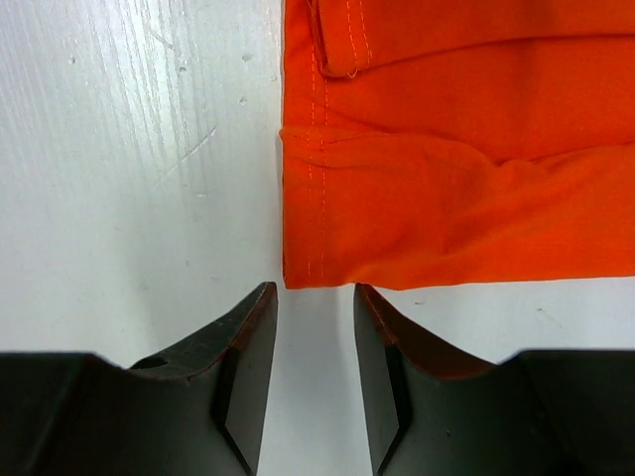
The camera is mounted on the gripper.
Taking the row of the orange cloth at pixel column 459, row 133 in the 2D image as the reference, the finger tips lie below it.
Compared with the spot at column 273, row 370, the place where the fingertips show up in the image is higher.
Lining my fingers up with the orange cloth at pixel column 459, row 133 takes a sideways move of 2.5in right.
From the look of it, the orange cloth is 6.7in from the camera.
